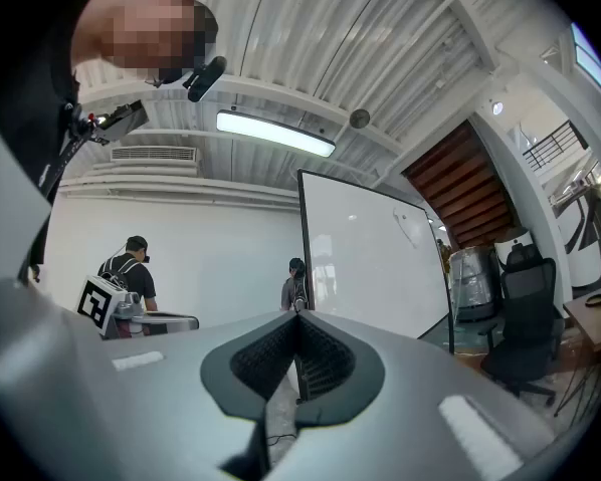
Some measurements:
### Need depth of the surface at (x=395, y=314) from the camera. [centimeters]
62.8

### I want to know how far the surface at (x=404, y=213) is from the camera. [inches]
37.0

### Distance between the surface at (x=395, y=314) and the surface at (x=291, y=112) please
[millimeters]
1992

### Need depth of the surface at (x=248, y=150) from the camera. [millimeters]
1826

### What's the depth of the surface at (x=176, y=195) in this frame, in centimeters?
203.8

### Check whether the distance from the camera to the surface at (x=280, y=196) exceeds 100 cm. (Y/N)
Y

